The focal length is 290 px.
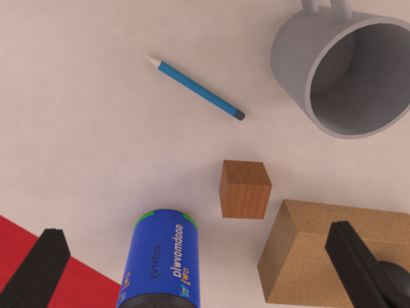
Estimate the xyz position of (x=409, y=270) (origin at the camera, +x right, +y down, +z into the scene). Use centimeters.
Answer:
(22.2, 12.7, 32.0)

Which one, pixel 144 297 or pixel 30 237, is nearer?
pixel 144 297

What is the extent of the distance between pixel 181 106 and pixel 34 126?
137 millimetres

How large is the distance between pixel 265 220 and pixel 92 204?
19.7 cm

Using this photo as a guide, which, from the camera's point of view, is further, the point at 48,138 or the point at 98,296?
the point at 98,296

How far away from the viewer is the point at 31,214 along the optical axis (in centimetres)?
32.3

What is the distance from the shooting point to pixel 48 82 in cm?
25.3

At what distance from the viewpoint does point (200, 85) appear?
0.26 metres

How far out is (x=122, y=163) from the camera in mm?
296

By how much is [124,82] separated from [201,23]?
0.08 meters

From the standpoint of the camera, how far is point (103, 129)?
277mm

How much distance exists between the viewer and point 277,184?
0.32 meters

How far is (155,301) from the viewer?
0.23 metres

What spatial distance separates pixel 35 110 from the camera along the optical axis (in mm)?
265

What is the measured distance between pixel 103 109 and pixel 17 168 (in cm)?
11.2

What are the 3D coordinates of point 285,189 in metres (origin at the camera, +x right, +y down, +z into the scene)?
(0.088, 0.038, 0.322)

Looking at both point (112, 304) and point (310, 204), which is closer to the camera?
point (310, 204)
